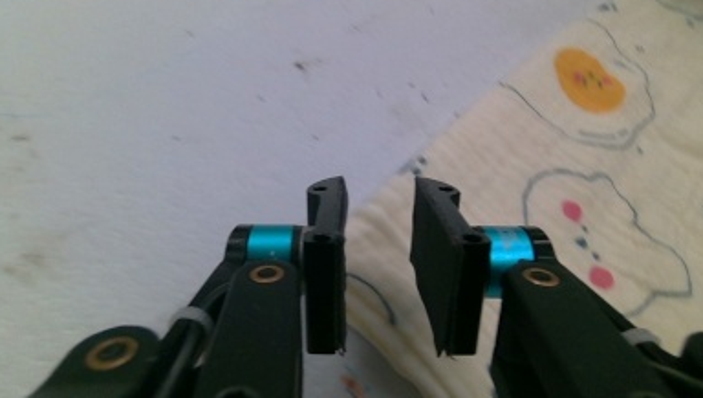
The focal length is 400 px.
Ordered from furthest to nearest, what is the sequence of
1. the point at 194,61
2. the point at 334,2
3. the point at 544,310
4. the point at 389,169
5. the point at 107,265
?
the point at 334,2 > the point at 194,61 > the point at 389,169 > the point at 107,265 > the point at 544,310

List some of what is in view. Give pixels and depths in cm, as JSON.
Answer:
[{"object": "cloth", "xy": [584, 184], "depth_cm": 16.3}]

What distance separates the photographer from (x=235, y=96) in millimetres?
168

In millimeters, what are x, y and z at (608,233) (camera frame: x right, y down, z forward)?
(96, 13, 150)

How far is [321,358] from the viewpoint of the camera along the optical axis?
4.49 inches

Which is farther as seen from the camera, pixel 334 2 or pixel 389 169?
pixel 334 2

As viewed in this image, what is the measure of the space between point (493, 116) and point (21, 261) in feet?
0.61

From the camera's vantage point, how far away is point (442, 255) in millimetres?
82

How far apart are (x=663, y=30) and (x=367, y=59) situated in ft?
0.59

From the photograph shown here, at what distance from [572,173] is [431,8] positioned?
12.2 cm

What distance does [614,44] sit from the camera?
22.0 cm

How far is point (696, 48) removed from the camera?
226mm

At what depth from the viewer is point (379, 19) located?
8.32 inches

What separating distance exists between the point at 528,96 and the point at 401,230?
11.0 centimetres

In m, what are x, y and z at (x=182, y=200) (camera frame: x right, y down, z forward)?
(-0.060, 0.001, 0.138)

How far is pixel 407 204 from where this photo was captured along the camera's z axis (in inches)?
5.33

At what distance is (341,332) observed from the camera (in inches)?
3.16

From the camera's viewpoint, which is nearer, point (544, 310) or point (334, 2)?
point (544, 310)
